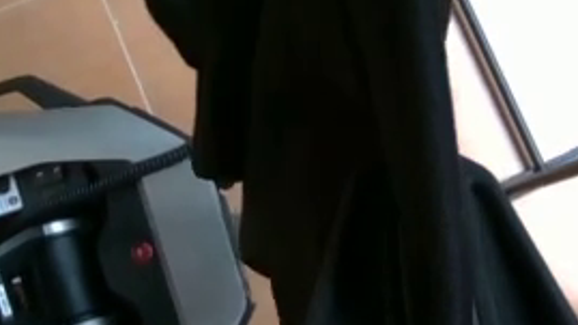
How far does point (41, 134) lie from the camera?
1055 millimetres

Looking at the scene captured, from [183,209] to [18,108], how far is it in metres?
0.33

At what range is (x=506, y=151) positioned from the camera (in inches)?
48.37

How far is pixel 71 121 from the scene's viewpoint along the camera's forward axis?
106.2 centimetres

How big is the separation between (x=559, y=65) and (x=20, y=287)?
968 mm

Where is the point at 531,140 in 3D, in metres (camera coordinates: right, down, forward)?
(0.441, -0.040, 1.225)

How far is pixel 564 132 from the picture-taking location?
122.3 cm

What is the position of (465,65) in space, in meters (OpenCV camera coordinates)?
(0.322, -0.177, 1.249)

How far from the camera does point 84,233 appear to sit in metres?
1.06

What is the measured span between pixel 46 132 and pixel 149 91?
0.959ft

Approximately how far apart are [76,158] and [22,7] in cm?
45.5

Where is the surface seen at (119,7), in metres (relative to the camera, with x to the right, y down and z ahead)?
(-0.310, -0.285, 1.340)

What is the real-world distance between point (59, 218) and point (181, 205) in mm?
184

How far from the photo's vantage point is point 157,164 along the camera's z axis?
3.391ft

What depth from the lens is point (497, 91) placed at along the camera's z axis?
1239mm

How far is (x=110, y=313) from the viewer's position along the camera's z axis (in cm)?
104.8

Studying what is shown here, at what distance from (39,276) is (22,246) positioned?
50 millimetres

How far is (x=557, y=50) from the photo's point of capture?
123.8cm
